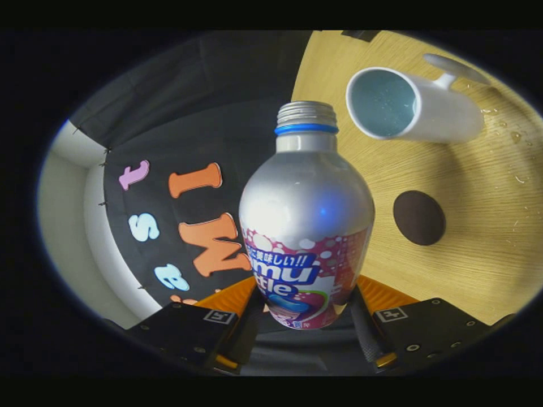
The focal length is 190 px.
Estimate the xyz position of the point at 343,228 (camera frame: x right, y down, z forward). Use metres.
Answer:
(0.026, 0.010, 0.063)

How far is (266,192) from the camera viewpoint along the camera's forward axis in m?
0.07

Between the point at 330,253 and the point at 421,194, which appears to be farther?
the point at 421,194

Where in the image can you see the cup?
[413,108]

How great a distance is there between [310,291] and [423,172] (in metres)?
0.18

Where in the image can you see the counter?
(499,226)

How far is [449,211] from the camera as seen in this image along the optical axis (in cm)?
11.8

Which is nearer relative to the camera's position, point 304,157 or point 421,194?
point 304,157

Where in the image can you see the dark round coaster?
[419,217]

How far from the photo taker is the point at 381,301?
7.1cm

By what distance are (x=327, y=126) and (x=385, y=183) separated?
190 millimetres

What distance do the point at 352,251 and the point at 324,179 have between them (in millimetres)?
36

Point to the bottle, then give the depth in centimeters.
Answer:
(306, 226), 6.3 centimeters

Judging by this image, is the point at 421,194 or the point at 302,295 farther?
the point at 421,194

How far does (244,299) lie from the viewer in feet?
0.29

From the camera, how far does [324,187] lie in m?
0.06

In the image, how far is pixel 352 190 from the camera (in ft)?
0.21

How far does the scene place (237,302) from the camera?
86 mm

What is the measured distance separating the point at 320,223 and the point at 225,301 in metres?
0.07

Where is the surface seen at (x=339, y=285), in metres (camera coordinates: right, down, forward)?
(0.031, 0.045, 0.077)

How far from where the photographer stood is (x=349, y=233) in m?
0.07
